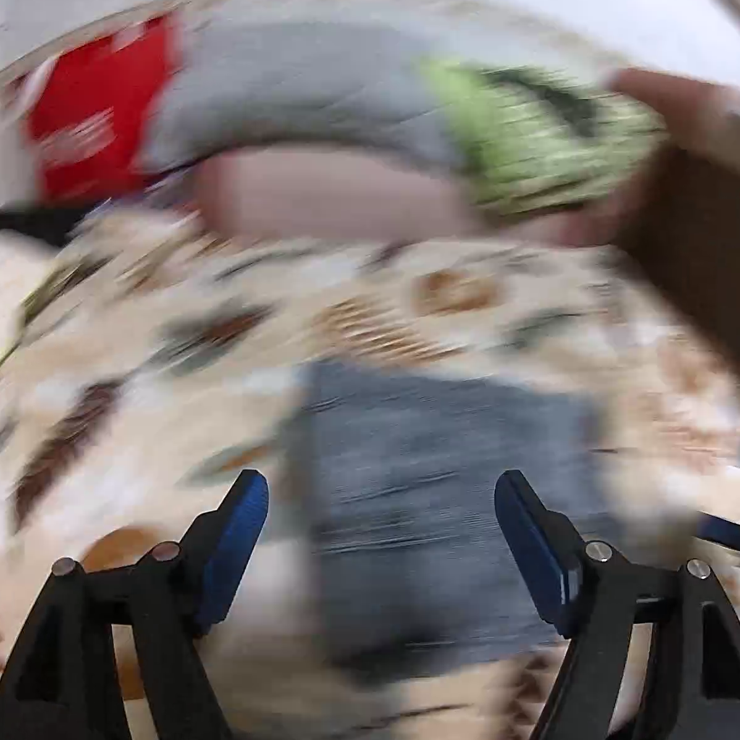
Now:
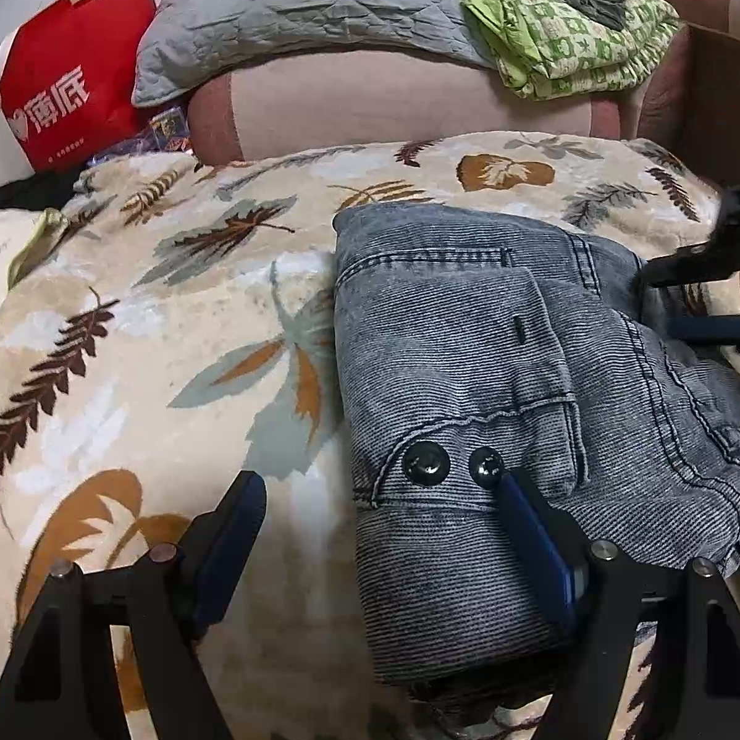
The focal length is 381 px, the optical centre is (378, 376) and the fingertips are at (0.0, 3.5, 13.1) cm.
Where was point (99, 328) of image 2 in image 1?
[111, 402]
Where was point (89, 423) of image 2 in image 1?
[109, 486]
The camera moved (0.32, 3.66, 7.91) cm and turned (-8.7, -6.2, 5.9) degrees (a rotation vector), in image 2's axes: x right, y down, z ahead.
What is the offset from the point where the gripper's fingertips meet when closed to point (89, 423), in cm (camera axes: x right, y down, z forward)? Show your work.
Same point in image 1: (109, 486)
Lens distortion: large, but it mostly cancels out here
With the camera's turn undone = (109, 486) rotated by (8.7, 6.2, -5.9) degrees = (183, 443)
Shift in x = 183 - 89 = 94 px
Pixels from centre = 183 - 378 = -195 px
Depth = (focal length * move right - pixels from centre * move ahead) / shift = (381 * 0.32 - (-195) * 7.91) / 94 = (121.92 - (-1542.45)) / 94 = 1664.37 / 94 = 17.7 cm
Right of the camera: about -17.2 cm
Down from the camera: about 2.8 cm
From the fingertips = (right, down, depth) - fingertips = (-17.2, 2.8, 17.7) - (0.0, 3.5, 13.1) = (-17.2, -0.7, 4.6) cm
Is that point where the fingertips would close? no
